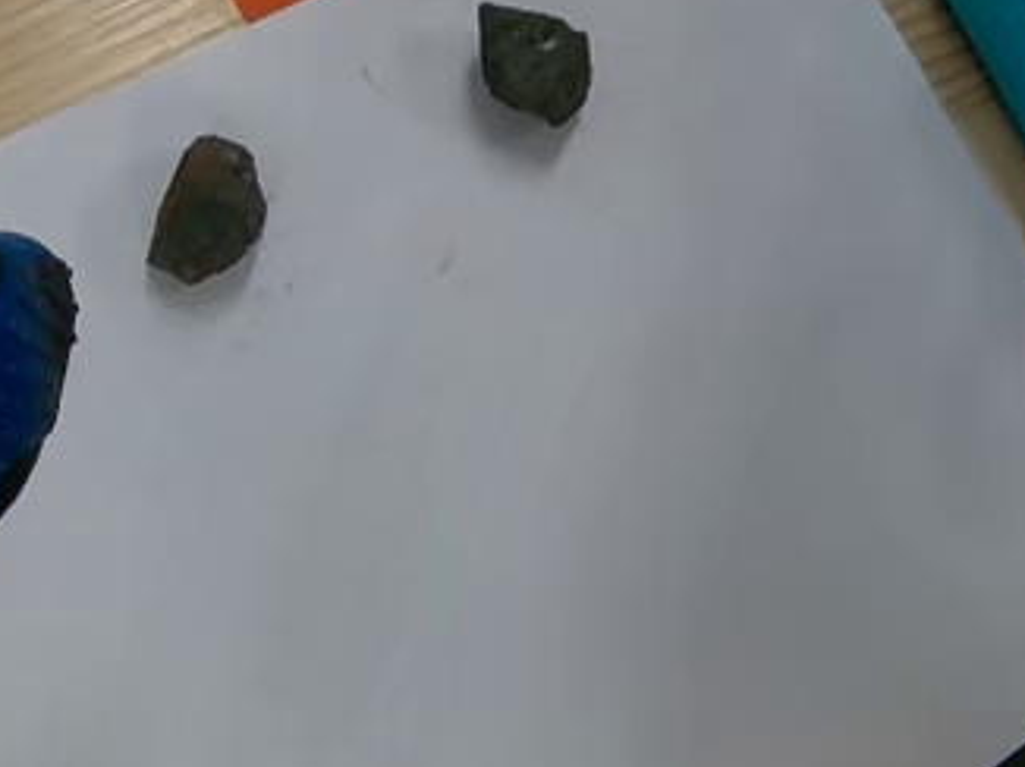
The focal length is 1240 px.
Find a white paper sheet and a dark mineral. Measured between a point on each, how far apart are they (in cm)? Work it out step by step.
White paper sheet: at (498, 586), depth ~ 24.4 cm
Dark mineral: at (212, 212), depth ~ 22.7 cm
Offset in the image plane ~ 9.0 cm
Depth offset = 24.4 - 22.7 = 1.7 cm
Total distance = sqrt(offset in the image plane**2 + depth offset**2) = sqrt(9.0**2 + 1.7**2) = 9.2 cm
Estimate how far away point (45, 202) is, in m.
0.240
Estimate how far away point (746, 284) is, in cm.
26.5
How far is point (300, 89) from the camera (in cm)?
25.4
